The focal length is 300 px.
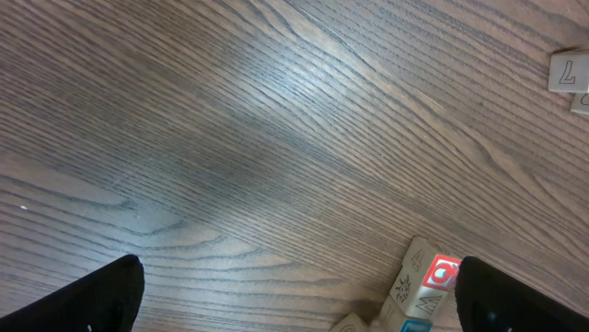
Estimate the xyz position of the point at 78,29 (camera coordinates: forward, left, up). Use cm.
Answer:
(16.9, 12.4, 7.8)

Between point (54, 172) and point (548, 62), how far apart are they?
0.374m

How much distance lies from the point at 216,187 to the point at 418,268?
0.177 metres

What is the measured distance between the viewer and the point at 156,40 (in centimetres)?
17.9

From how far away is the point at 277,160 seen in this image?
0.216 metres

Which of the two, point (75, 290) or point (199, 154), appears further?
point (199, 154)

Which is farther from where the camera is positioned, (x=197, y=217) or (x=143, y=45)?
(x=197, y=217)

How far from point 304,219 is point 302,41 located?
129 millimetres

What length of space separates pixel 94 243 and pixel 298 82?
0.180 metres

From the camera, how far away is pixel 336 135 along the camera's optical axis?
0.724 feet

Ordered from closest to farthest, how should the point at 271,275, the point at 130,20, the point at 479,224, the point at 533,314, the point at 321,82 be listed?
the point at 533,314 → the point at 130,20 → the point at 321,82 → the point at 271,275 → the point at 479,224

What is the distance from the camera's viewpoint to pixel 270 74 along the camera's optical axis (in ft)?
0.652

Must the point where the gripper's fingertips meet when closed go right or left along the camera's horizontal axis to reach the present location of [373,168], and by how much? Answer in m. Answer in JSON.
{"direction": "right", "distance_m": 0.062}

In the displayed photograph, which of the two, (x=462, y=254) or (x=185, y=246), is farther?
(x=462, y=254)

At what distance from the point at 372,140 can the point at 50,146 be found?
0.706 ft

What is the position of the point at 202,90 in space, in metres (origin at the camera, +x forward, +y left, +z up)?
(0.193, 0.060, 0.049)

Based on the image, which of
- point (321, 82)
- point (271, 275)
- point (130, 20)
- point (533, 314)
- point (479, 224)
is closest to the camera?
point (533, 314)

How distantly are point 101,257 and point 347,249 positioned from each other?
7.33 inches

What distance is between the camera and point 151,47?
17.9 cm

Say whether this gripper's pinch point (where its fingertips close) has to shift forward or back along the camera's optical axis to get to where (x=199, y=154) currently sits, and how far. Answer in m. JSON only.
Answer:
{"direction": "forward", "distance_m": 0.108}

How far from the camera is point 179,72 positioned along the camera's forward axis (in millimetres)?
187

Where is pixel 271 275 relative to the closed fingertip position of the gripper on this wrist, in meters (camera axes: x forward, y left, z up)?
(0.149, 0.019, -0.055)

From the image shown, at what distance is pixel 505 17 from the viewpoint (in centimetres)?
22.3

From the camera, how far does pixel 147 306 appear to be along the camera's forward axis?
0.228 metres

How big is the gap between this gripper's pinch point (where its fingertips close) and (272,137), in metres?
0.129

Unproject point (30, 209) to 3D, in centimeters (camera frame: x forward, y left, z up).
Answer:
(19.1, 17.1, -2.8)

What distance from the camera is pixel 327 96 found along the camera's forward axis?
8.31 inches
